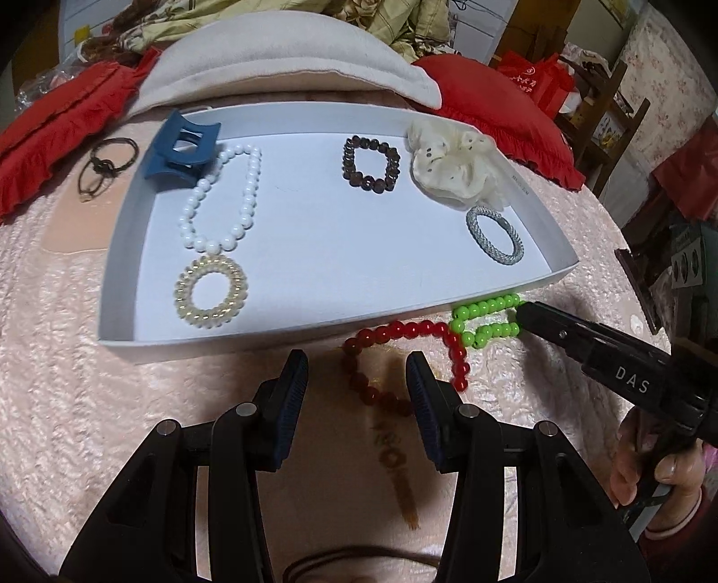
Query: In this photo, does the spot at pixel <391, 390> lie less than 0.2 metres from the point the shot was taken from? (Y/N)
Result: Y
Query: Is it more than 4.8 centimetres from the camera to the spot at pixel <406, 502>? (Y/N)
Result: Y
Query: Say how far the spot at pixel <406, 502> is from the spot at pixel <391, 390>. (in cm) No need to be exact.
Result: 6 centimetres
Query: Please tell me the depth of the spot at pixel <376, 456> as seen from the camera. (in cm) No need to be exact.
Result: 12 centimetres
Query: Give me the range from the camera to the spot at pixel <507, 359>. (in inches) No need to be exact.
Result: 6 inches
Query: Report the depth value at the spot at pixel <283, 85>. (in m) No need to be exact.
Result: 0.26 metres
